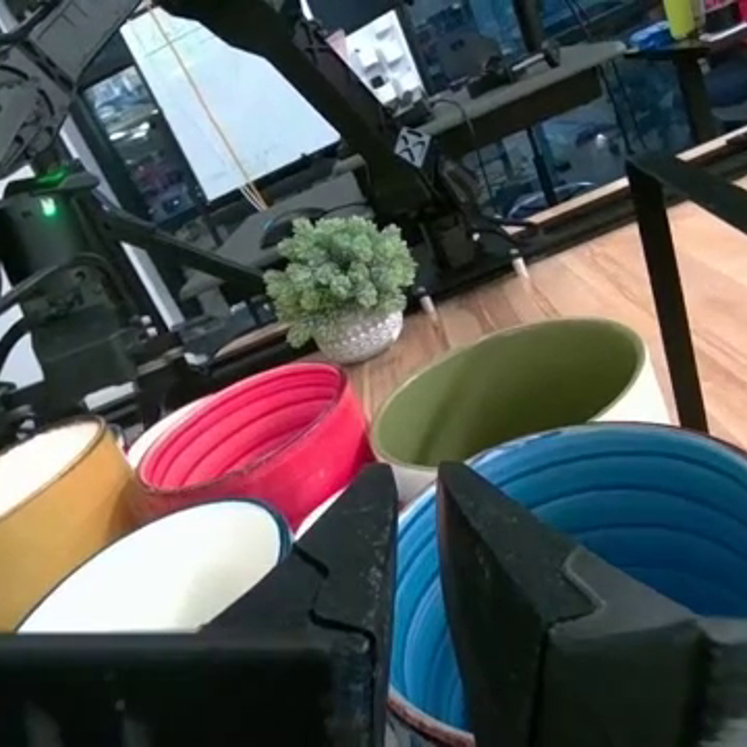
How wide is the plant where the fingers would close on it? 0.098 m
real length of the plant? 0.141 m
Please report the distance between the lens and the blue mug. 0.148 m
